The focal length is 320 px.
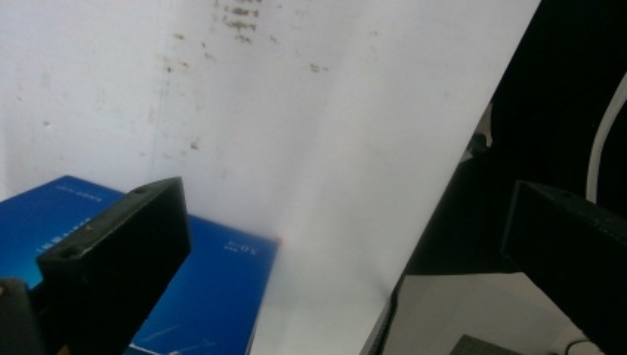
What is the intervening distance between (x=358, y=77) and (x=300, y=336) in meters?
0.33

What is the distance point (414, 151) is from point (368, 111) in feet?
0.20

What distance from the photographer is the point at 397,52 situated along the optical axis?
285 mm

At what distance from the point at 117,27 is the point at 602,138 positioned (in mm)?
523

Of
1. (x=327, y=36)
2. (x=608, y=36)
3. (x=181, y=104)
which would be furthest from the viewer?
(x=608, y=36)

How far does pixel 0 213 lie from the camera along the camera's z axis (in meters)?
0.27

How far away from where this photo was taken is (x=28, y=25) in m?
0.29

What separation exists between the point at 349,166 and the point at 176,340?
0.686 ft

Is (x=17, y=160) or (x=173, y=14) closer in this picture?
(x=173, y=14)

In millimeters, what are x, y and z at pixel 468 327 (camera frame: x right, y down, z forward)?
(578, 561, 1195)

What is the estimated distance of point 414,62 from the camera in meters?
0.29

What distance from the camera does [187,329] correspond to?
0.755ft

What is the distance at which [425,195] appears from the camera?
0.33 meters

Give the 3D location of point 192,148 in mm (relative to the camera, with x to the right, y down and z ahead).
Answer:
(-124, -30, 329)

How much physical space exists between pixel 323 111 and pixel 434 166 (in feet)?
0.41

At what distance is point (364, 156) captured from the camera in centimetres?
32.1

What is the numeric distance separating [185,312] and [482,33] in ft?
1.10

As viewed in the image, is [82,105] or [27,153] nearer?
[82,105]

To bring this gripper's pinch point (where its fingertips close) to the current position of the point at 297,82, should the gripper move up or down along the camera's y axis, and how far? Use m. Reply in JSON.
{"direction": "up", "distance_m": 0.097}

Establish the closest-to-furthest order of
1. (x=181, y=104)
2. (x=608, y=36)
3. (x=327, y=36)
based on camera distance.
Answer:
(x=327, y=36) < (x=181, y=104) < (x=608, y=36)

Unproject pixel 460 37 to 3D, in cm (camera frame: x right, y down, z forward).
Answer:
(12.8, -12.2, 27.8)

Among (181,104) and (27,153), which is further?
(27,153)

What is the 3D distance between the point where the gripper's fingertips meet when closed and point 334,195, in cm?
22.6

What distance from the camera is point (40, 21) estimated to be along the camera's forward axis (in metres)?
0.29

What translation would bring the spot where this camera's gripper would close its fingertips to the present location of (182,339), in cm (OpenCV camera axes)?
(-10.1, 10.5, 10.9)

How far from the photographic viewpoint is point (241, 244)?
335 millimetres

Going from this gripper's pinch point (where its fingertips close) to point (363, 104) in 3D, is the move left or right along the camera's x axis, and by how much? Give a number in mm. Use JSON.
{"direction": "right", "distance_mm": 37}
